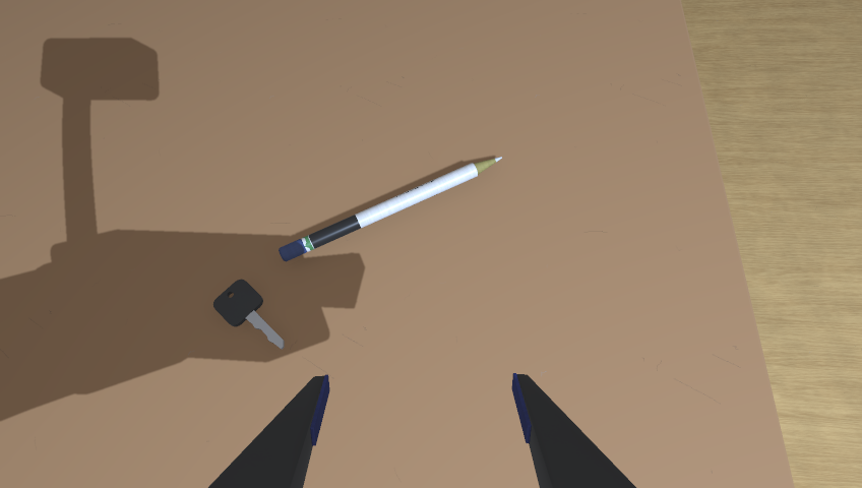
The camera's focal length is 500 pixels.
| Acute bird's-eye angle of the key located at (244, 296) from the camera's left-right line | 42 degrees |
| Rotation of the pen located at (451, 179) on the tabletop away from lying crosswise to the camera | 25 degrees |
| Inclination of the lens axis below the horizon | 61 degrees |
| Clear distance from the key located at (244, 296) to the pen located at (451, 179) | 23 millimetres |
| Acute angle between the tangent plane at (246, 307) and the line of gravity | 89 degrees |
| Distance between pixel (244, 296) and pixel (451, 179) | 141 millimetres |
